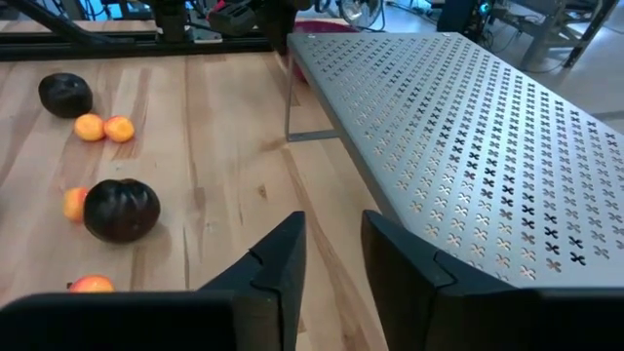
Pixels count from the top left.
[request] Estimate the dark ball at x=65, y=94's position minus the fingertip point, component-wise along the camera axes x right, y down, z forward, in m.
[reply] (-0.321, -0.122, 0.289)
